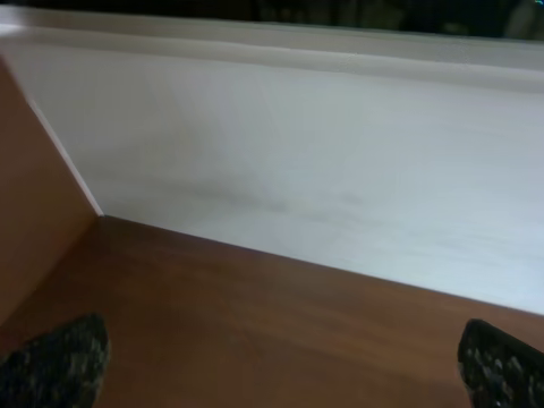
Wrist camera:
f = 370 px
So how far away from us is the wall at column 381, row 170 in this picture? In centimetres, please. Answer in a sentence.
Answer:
It's roughly 47.2 cm from the lens.
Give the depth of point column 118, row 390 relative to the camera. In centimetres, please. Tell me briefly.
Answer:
53.1 cm or so.
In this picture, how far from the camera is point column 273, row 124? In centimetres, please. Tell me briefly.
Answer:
Around 47.9 cm.
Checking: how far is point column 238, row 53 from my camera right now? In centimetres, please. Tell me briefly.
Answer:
Maybe 42.5 cm.
